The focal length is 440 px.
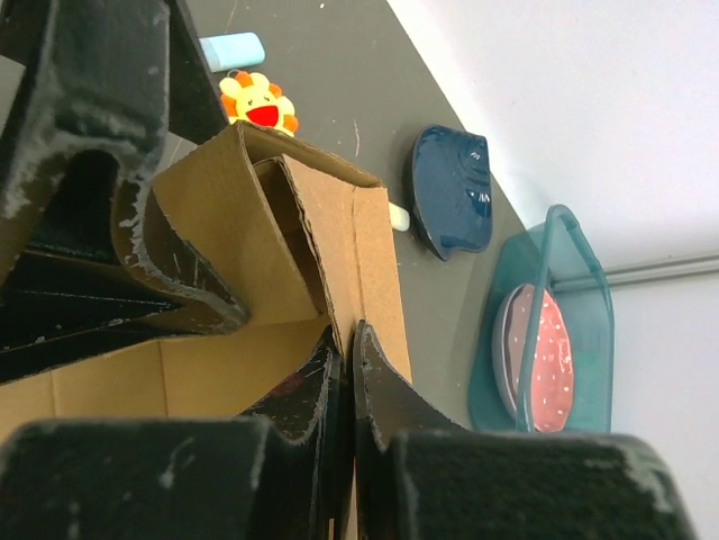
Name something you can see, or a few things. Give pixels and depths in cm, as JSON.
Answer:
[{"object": "upright cardboard wall", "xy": [337, 225], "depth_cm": 14.2}]

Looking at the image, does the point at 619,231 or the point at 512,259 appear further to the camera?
the point at 619,231

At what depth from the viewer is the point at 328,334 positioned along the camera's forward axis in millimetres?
130

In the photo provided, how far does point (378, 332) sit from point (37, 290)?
0.317ft

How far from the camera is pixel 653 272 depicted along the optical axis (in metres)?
0.69

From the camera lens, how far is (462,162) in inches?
21.56

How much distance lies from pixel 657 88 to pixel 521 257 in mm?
249

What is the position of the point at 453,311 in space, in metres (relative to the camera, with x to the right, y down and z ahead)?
(0.110, 0.043, 0.515)

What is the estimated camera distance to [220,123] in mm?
176

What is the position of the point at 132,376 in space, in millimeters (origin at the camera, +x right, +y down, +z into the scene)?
(-125, 56, 241)

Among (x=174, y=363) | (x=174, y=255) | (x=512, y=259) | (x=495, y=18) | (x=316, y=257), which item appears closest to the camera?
(x=174, y=255)

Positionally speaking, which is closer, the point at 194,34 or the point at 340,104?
the point at 194,34

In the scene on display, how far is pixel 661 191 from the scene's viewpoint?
0.60 m

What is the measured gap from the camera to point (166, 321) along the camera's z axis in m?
0.13

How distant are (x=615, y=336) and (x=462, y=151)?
393 mm

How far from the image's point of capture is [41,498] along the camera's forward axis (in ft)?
0.10

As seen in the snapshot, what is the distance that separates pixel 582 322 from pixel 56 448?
775 millimetres

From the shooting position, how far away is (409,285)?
0.46 m
